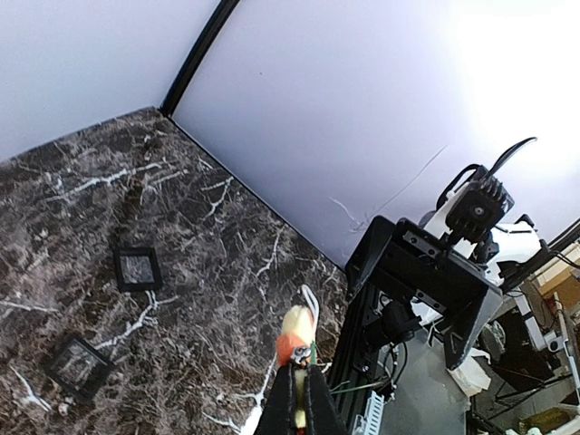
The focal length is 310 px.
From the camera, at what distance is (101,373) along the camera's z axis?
1.046 feet

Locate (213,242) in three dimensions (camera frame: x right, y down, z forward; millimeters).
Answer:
(-141, 52, 589)

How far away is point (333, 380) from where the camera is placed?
536 millimetres

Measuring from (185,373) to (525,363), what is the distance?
3.546 meters

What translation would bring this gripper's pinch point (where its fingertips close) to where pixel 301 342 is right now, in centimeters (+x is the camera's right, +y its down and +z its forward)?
(0.2, -1.3, 0.2)

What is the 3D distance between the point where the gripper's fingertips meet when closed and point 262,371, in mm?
432

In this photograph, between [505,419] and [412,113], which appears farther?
[505,419]

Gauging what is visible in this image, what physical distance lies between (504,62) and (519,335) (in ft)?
11.125

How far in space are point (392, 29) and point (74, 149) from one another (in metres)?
0.688

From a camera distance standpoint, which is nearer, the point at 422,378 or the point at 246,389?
the point at 246,389

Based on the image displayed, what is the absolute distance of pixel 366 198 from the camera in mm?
735

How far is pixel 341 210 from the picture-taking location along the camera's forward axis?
0.771 m

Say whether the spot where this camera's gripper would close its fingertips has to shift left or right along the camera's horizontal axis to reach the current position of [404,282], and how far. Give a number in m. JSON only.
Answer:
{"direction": "right", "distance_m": 0.108}

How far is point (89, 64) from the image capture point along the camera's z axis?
442mm

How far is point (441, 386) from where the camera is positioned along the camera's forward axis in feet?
2.328

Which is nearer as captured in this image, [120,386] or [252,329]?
[120,386]

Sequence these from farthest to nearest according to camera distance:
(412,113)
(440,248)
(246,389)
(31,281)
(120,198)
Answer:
1. (412,113)
2. (120,198)
3. (246,389)
4. (31,281)
5. (440,248)

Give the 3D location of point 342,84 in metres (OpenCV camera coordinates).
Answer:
(0.122, -0.287, 0.636)

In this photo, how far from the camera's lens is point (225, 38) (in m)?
0.672

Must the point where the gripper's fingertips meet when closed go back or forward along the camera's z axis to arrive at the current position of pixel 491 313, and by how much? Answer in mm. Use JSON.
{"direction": "forward", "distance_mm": 112}

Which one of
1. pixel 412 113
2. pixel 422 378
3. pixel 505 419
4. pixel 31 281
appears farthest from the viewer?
pixel 505 419

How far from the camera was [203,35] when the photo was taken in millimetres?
661

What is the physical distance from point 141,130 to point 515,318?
3870 mm

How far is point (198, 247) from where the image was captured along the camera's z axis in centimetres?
55.7

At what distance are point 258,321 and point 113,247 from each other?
28.0 centimetres

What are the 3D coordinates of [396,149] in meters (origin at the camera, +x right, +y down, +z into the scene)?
(0.247, -0.147, 0.659)

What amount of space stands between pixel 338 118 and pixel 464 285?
0.517 metres
